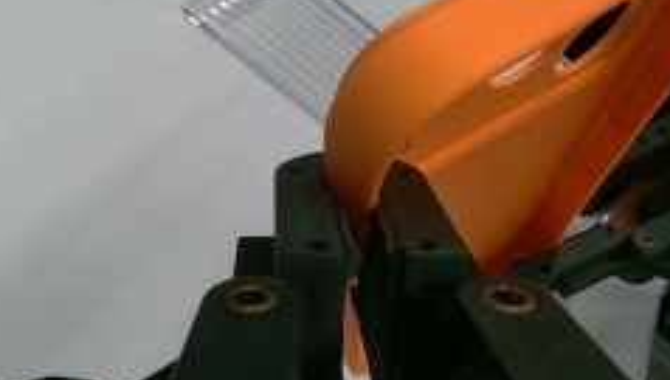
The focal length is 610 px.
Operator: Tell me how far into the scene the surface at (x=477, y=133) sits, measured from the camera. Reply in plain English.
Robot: It's roughly 15.3 cm from the lens.
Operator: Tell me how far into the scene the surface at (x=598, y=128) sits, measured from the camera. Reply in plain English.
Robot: It's roughly 18.0 cm from the lens.
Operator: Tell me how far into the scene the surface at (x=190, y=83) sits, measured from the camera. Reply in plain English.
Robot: It's roughly 33.6 cm from the lens.
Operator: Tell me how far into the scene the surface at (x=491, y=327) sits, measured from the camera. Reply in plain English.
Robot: It's roughly 7.1 cm from the lens.
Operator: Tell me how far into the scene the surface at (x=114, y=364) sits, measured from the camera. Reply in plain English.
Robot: It's roughly 23.9 cm from the lens.
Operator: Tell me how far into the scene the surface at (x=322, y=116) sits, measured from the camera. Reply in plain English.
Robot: It's roughly 36.2 cm from the lens.
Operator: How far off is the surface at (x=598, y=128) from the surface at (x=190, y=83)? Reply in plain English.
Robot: They're about 22.4 cm apart.
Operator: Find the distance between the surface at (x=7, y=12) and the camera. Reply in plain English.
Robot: The camera is 30.9 cm from the surface at (x=7, y=12).
